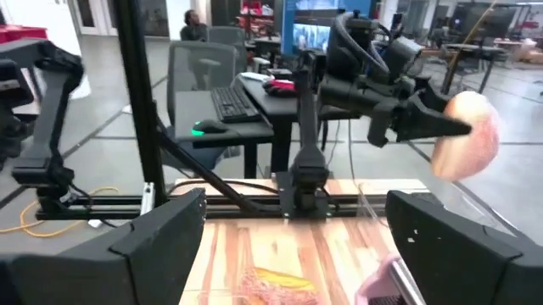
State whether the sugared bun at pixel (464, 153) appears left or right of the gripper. right
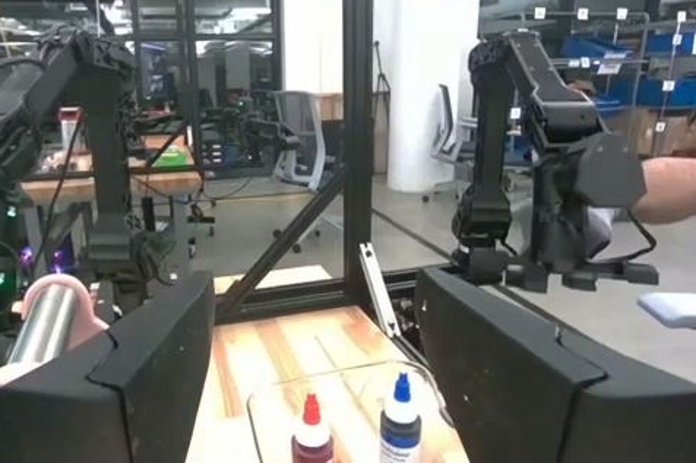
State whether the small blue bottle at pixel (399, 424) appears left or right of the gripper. right
